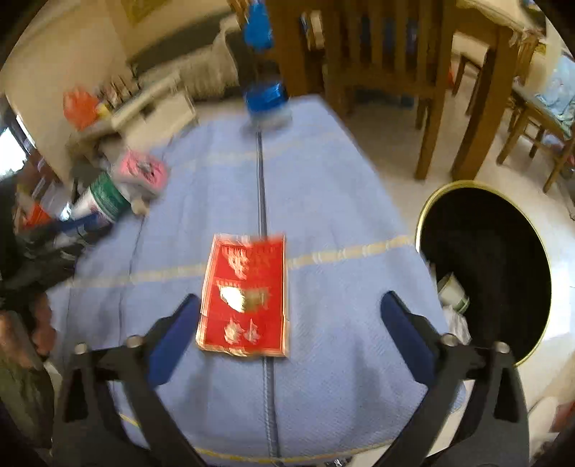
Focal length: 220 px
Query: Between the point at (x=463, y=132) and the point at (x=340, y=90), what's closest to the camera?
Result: The point at (x=340, y=90).
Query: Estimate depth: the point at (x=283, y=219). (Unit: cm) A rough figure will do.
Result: About 21 cm.
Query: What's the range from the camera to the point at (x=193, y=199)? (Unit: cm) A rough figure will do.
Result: About 25 cm.
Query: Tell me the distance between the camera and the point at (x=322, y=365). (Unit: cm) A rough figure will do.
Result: About 13 cm.
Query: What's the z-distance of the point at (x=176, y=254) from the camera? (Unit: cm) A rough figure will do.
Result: About 21 cm.
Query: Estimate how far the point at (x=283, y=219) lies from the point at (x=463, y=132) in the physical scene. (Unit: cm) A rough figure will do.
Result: About 140 cm.
